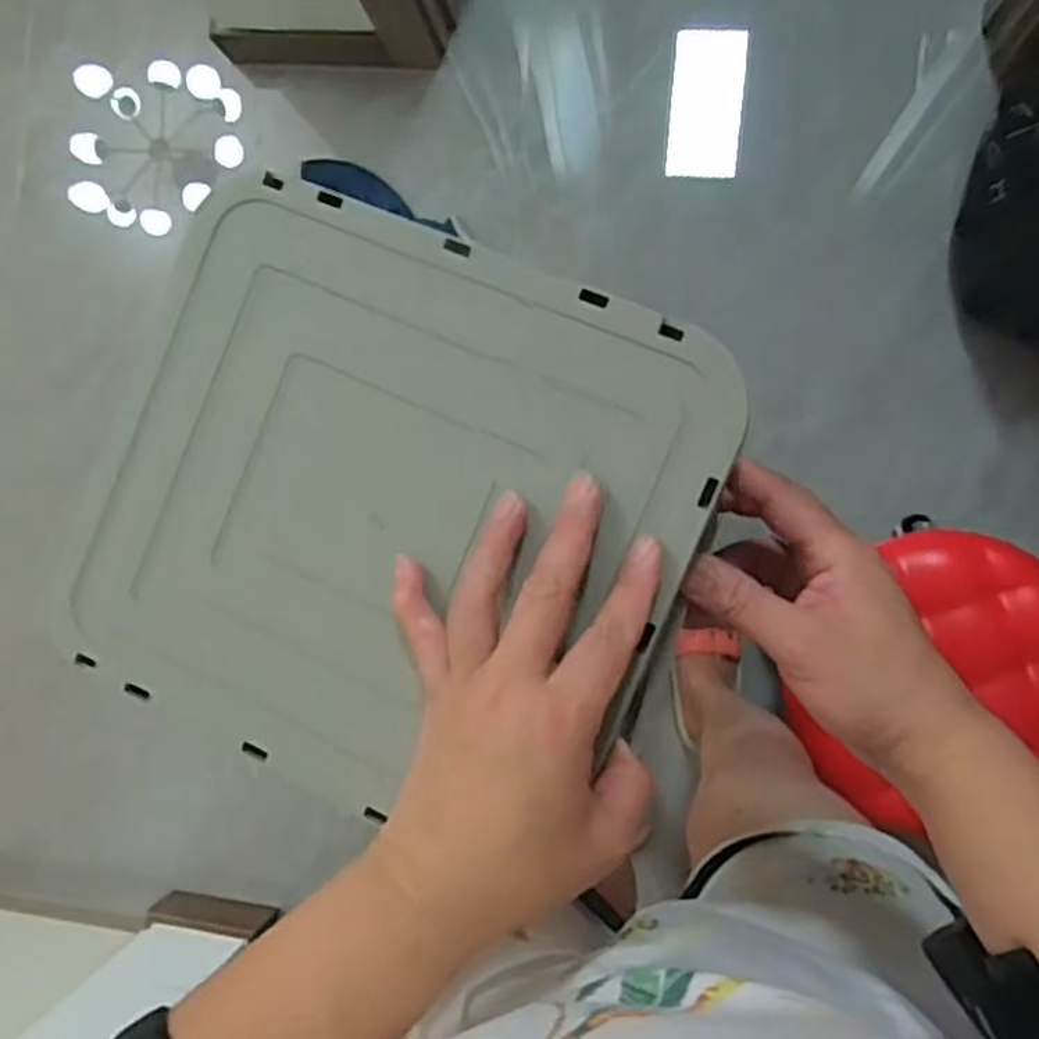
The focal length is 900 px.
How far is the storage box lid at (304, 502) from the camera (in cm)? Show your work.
Edge pixels: (129, 437), (665, 637)
Actual span ≈ 23.9 cm
Span in the image = √((665 − 129)² + (637 − 437)²) = 572 px
Depth = focal length × actual span / span in the image = 900 × 23.9 / 572 = 37.6 cm
